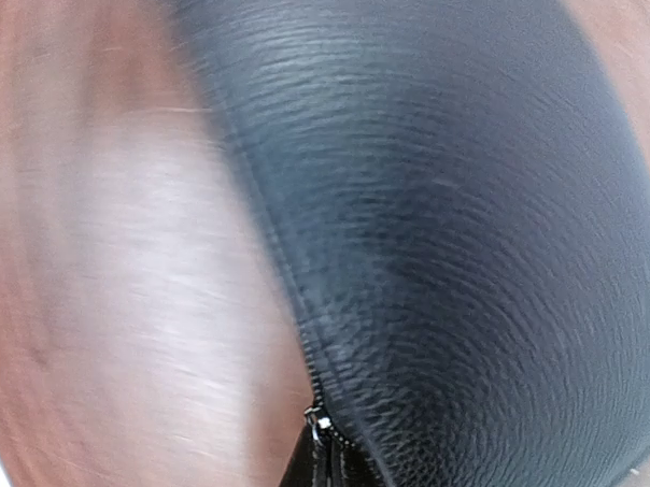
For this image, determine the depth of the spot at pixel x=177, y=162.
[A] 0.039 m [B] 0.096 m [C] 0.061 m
[B] 0.096 m
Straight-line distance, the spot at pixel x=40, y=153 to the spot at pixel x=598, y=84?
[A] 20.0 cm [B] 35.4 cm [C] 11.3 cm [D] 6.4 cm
[A] 20.0 cm
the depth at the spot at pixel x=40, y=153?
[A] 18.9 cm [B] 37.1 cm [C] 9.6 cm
[C] 9.6 cm
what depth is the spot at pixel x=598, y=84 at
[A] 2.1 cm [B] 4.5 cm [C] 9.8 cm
[C] 9.8 cm
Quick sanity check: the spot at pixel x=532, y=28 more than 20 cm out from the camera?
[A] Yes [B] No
[B] No
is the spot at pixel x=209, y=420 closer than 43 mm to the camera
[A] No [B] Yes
[A] No
